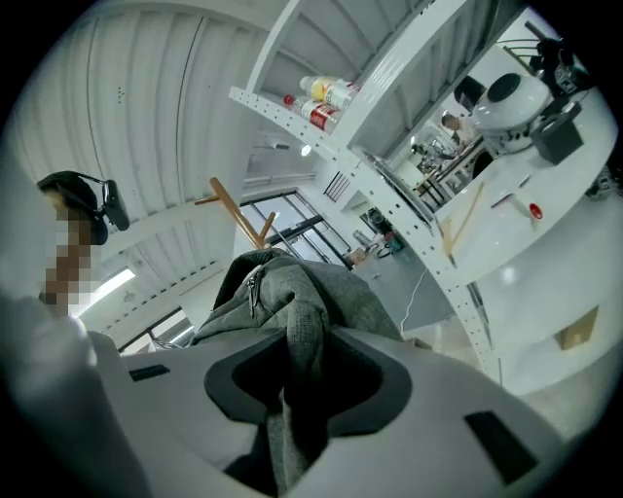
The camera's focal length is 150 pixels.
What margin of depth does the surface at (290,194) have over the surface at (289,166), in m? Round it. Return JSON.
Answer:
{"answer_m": 0.9}
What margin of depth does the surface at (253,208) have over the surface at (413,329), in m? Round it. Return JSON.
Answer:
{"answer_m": 3.6}
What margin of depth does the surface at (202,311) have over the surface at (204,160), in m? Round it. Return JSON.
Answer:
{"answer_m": 1.2}
